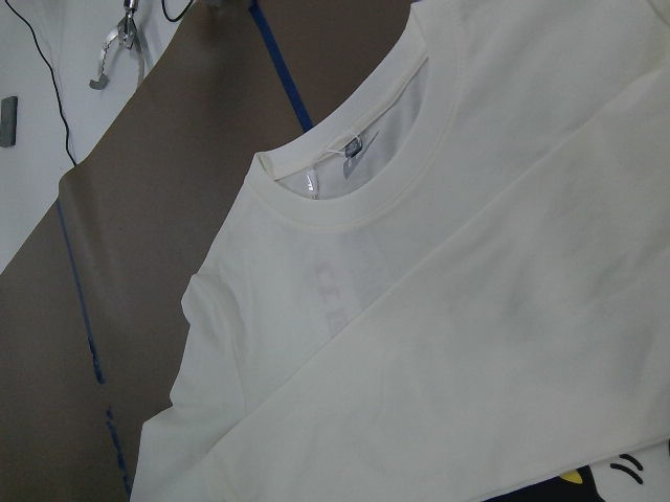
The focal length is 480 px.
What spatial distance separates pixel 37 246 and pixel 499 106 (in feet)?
2.14

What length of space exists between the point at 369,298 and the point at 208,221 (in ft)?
0.62

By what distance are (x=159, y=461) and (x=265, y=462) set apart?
157 mm

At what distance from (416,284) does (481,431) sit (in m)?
0.10

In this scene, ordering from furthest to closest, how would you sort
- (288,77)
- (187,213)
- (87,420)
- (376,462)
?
(87,420) → (187,213) → (288,77) → (376,462)

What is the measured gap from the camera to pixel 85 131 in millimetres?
812

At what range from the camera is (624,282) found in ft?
0.80

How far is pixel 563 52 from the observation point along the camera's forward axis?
267 millimetres

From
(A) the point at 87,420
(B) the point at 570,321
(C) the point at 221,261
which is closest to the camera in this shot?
(B) the point at 570,321

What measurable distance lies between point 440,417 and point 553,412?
0.07m

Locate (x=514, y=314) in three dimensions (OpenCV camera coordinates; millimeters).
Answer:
(102, 37, 278)

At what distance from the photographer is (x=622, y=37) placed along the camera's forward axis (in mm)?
250

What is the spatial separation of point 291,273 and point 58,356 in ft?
1.42

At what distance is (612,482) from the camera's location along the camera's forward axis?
0.25 meters

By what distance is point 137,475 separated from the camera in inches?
20.09

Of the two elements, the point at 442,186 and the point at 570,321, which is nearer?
the point at 570,321

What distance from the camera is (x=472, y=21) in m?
0.30

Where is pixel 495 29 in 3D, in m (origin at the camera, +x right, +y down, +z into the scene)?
(0.096, -0.132, 0.291)

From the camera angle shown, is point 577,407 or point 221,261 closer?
point 577,407

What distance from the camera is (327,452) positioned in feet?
1.18

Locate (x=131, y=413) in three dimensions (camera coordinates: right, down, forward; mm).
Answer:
(-224, 180, 529)

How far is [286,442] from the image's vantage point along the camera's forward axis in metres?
0.39

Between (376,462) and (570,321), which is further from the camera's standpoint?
(376,462)
